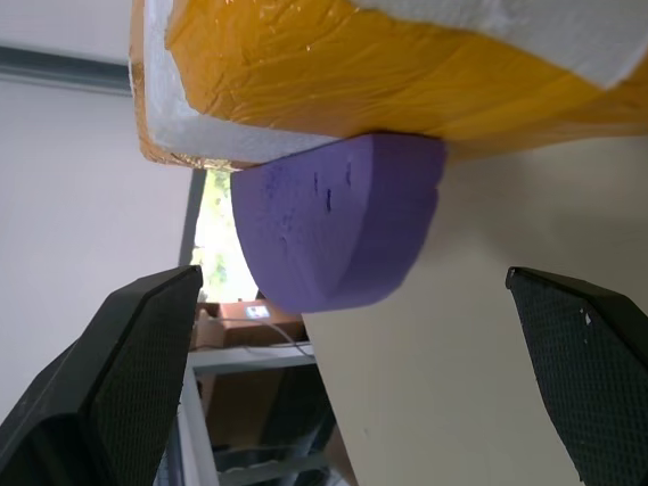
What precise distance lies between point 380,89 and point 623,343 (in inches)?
2.10

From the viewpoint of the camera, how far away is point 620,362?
6.8 centimetres

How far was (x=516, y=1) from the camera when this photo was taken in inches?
2.44

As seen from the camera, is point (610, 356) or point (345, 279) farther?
point (345, 279)

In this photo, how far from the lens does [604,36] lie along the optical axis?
7.0 cm

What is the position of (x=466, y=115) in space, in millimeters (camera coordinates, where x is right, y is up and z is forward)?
(26, 23, 82)

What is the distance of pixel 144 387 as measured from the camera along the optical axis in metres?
0.070

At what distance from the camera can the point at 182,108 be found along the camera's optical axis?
0.279ft

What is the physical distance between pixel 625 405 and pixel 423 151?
0.056 meters

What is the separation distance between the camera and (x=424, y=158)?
0.094 meters

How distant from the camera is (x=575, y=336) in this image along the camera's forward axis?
0.256ft

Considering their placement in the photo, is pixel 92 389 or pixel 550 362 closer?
pixel 92 389

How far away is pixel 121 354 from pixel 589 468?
0.077m

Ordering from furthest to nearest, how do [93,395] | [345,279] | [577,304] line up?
[345,279], [577,304], [93,395]

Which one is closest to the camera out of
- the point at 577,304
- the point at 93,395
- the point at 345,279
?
the point at 93,395

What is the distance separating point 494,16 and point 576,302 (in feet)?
0.162

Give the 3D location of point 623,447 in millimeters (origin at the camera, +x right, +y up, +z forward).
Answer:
(45, -31, 67)

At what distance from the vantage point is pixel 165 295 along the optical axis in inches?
3.17

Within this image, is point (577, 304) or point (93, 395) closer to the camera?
point (93, 395)

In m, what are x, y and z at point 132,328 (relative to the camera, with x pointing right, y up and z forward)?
(-0.029, -0.013, 0.068)

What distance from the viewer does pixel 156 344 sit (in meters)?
0.075

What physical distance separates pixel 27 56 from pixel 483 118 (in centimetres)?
72.7
